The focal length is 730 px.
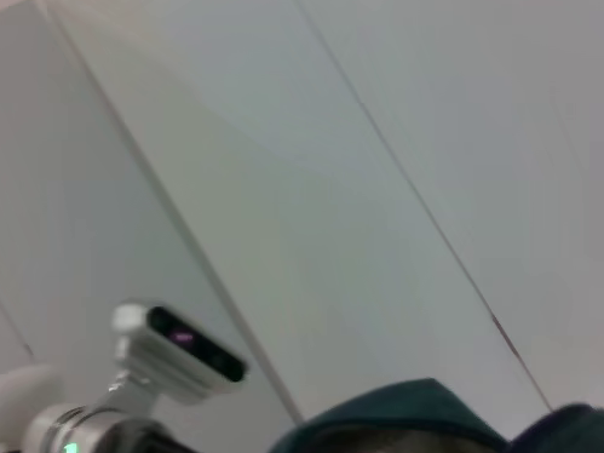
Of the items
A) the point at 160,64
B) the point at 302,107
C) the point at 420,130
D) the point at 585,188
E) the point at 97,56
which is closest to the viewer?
the point at 585,188

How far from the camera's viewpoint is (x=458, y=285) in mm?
704

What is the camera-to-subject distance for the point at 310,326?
1.101 metres

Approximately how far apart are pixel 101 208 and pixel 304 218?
0.606 meters

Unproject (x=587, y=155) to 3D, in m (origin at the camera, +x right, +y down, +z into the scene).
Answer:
(0.191, -0.047, 0.500)

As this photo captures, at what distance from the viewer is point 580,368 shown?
24.47 inches

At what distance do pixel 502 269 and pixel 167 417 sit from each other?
916 mm

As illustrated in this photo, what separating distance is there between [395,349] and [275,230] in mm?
244

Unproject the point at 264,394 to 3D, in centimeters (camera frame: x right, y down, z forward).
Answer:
(-7.3, 32.6, 141.4)

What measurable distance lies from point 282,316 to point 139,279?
0.345m

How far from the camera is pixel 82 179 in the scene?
1385 mm

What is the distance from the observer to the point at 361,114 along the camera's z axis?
692mm

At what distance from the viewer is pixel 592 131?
48.7 centimetres

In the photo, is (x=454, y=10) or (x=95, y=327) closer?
(x=454, y=10)

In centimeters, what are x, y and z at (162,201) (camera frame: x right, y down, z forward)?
(-26.9, -4.8, 140.9)

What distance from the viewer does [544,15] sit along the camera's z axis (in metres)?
0.472

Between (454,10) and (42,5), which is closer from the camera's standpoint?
(454,10)

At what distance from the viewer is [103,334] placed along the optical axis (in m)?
1.369

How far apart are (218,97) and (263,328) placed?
51.7 centimetres

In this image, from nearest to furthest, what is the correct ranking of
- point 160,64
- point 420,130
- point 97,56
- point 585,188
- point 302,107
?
point 585,188 → point 420,130 → point 302,107 → point 160,64 → point 97,56

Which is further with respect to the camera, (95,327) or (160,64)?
(95,327)

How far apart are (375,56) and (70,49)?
37.05 inches

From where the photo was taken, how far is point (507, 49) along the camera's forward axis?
508mm
